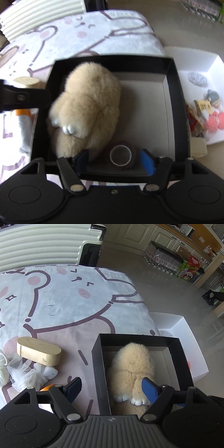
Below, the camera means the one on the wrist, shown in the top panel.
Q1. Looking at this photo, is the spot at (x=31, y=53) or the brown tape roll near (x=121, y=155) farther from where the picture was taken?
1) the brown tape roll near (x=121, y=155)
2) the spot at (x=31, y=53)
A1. 2) the spot at (x=31, y=53)

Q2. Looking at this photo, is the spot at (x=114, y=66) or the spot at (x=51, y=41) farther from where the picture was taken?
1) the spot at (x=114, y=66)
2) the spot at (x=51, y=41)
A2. 2) the spot at (x=51, y=41)

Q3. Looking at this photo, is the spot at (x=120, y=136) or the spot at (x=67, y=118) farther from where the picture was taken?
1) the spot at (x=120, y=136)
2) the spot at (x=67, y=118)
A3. 1) the spot at (x=120, y=136)

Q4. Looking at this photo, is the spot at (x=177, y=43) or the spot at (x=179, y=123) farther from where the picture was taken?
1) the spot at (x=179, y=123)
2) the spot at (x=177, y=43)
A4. 2) the spot at (x=177, y=43)

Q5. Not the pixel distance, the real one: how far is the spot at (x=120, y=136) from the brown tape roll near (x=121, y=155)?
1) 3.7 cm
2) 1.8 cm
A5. 1) 3.7 cm

